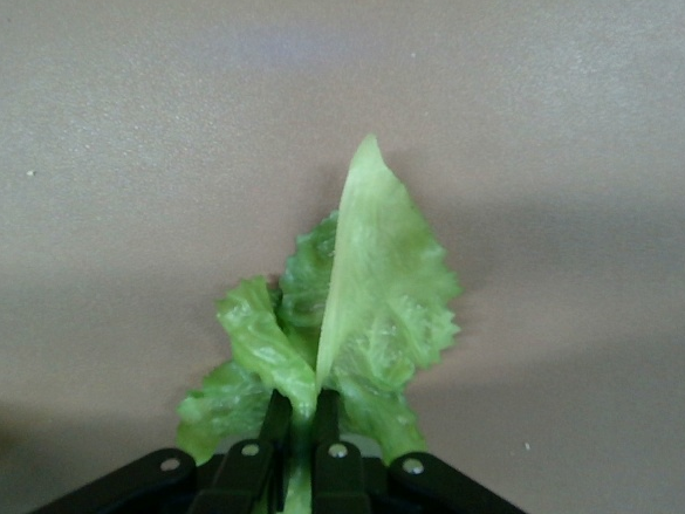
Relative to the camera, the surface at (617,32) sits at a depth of 14cm.
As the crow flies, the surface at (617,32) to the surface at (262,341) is 15cm.
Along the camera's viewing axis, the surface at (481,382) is 16cm out.
